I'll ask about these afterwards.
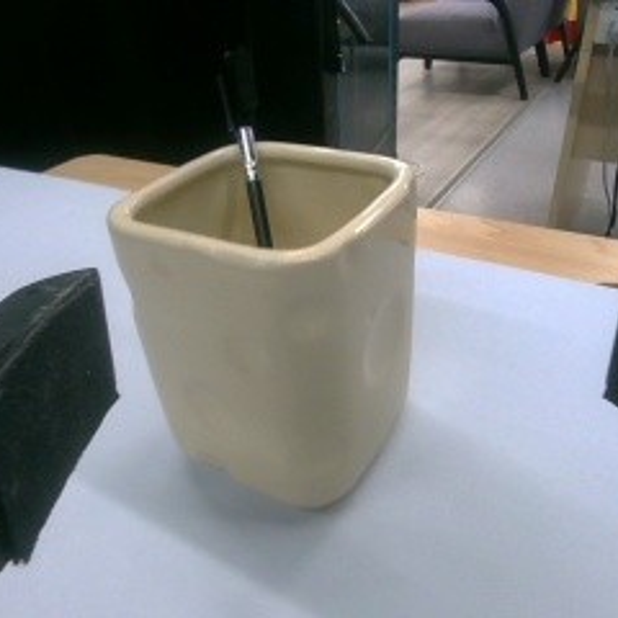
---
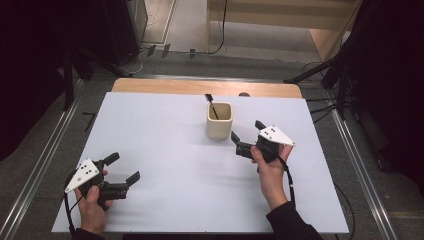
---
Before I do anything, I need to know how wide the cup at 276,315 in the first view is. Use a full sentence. From the image, the width of the cup at 276,315 in the first view is estimated at 96 mm.
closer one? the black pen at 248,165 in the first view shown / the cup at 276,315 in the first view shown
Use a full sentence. Depth-wise, of the black pen at 248,165 in the first view shown and the cup at 276,315 in the first view shown, the nearer is the cup.
